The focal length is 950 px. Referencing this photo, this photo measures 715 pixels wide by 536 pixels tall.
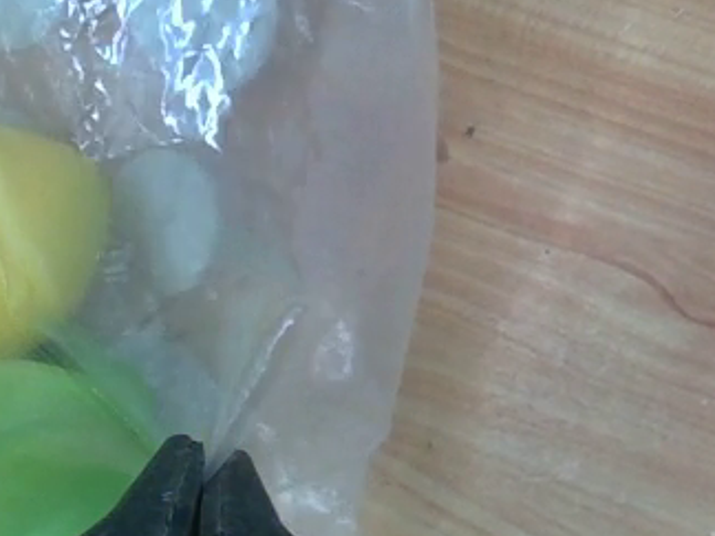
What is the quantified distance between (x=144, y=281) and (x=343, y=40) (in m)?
0.057

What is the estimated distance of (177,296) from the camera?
0.175 meters

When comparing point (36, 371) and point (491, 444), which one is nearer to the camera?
point (36, 371)

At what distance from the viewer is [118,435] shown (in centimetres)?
16.9

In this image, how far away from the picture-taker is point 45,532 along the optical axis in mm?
165

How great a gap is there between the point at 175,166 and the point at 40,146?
25 mm

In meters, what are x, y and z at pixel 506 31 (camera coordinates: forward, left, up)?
(0.186, -0.027, 0.044)

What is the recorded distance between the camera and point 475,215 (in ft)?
0.621

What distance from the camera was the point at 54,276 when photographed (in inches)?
6.74

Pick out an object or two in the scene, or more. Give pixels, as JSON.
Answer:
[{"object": "film", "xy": [268, 111]}]

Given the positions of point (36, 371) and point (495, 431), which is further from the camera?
point (495, 431)

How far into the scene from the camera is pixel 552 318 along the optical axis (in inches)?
7.46

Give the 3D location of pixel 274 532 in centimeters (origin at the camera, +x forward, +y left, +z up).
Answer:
(10.2, 0.9, -2.9)

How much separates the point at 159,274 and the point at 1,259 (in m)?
0.029

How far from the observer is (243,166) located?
176 millimetres

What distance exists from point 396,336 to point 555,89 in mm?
55

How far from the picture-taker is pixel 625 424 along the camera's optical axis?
0.190 metres
